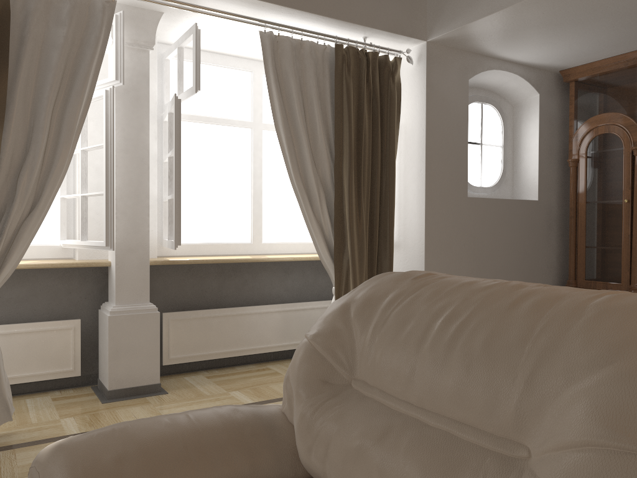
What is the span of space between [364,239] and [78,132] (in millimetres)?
1810

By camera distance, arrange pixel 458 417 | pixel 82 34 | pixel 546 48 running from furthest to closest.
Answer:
pixel 546 48 → pixel 82 34 → pixel 458 417

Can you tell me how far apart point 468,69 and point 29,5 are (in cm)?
283

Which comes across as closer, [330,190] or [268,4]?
[268,4]

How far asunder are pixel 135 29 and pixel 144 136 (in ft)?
2.05

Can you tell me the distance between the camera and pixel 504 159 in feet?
15.0

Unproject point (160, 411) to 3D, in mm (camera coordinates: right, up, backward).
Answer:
(-864, -946, -3023)

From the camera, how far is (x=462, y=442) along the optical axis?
92cm

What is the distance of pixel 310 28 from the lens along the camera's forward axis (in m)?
3.56

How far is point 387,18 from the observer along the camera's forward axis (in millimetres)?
3617

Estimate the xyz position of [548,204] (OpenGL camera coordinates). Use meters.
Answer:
(1.89, 0.28, -4.52)

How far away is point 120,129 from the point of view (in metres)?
3.26

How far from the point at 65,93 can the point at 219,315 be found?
5.77 feet

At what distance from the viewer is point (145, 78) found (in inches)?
131

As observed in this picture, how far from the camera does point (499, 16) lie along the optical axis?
11.0ft

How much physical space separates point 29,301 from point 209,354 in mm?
1192

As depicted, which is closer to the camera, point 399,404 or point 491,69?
point 399,404

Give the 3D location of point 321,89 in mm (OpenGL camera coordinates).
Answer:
(22, 970, -3576)

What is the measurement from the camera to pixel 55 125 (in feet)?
9.19

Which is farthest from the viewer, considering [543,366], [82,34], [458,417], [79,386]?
[79,386]

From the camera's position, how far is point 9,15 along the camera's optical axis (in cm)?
259

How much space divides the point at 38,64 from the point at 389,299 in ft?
7.78

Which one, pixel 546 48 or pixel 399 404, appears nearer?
pixel 399 404
